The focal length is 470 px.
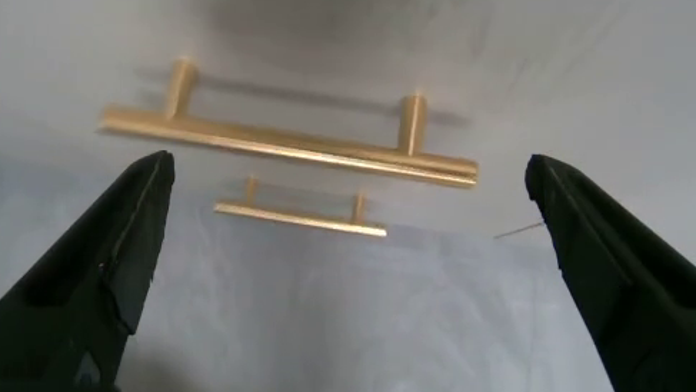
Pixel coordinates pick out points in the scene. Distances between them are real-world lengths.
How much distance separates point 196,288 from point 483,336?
32.3 centimetres

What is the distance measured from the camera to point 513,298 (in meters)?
0.538

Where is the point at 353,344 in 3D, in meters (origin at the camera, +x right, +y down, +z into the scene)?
(0.005, 0.162, 0.516)

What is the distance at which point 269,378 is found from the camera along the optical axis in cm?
50.7

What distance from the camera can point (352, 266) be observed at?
1.741ft

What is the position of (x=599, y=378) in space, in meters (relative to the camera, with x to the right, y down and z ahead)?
(0.275, 0.199, 0.531)

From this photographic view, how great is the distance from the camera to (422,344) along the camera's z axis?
0.521 meters

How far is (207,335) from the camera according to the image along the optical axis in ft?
1.668

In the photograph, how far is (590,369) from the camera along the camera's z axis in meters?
0.532

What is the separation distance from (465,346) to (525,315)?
7.7 cm

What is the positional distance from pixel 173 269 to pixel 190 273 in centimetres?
2.1

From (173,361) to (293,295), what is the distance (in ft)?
0.491

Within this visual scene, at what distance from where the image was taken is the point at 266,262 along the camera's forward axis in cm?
52.4

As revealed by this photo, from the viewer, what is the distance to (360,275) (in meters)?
0.529

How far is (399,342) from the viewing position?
1.705ft

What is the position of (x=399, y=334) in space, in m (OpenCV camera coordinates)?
(0.055, 0.151, 0.521)
